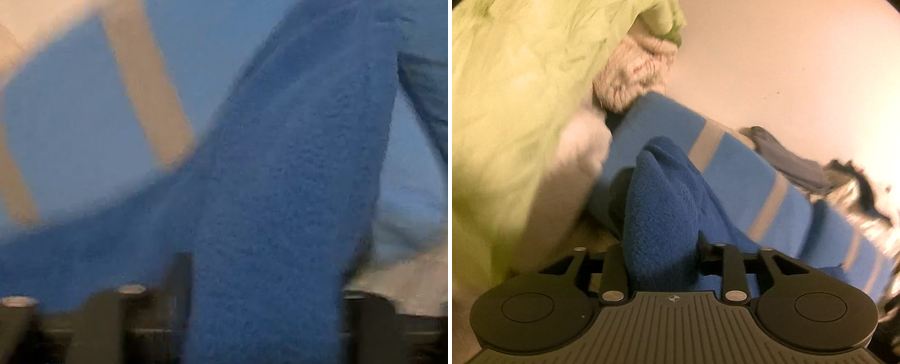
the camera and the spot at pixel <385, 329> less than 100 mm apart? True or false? true
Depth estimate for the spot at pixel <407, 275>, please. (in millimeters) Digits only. 394
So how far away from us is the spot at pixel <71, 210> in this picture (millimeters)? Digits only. 492
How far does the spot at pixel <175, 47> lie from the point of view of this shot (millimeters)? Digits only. 417
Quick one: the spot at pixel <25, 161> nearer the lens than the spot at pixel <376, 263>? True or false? false
